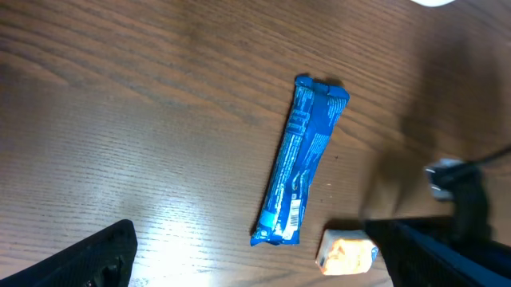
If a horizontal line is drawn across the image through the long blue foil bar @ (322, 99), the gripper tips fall below it.
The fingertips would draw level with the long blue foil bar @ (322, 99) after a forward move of 19.2 centimeters.
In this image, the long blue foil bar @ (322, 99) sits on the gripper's right.
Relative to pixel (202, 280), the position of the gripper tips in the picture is higher.
